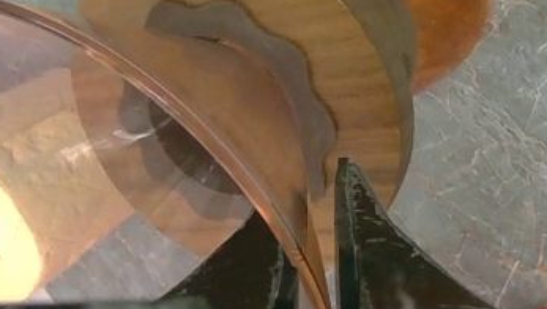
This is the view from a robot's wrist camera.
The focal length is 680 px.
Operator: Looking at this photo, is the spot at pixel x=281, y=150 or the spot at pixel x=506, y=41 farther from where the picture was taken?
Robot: the spot at pixel x=506, y=41
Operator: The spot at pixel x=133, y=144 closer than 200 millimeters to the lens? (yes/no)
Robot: yes
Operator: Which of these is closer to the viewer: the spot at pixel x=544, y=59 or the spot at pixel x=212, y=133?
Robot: the spot at pixel x=212, y=133
